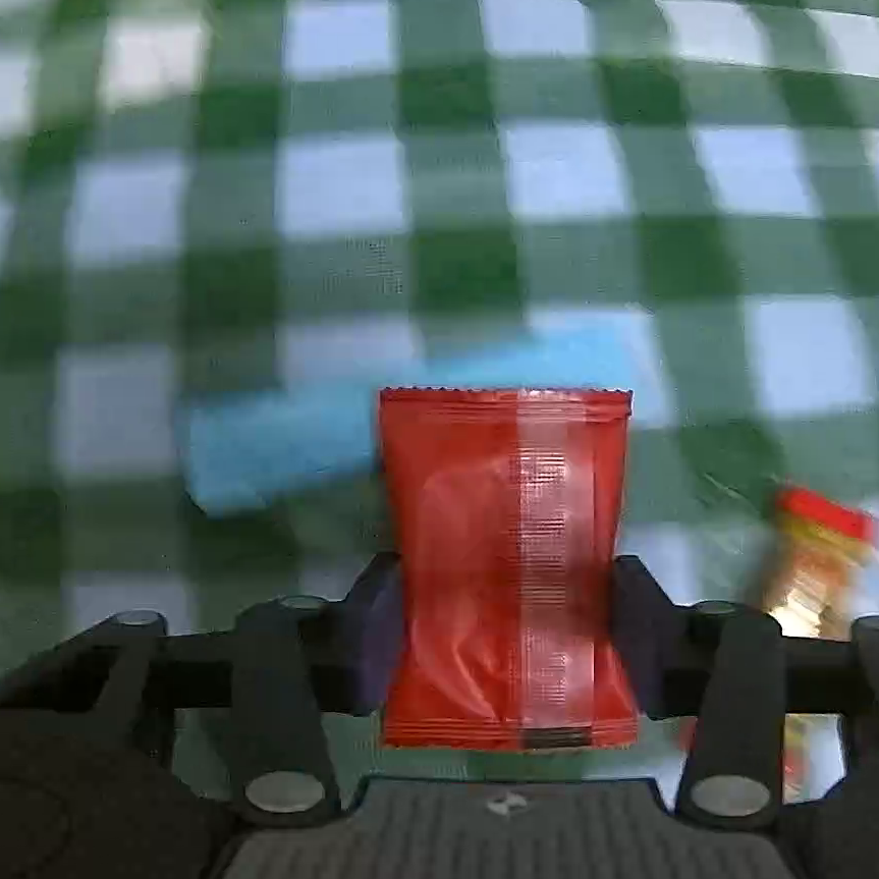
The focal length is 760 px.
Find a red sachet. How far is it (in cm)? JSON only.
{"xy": [507, 486], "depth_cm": 15.1}
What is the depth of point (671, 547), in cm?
17.2
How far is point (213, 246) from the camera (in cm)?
18.4
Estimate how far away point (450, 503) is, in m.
0.150
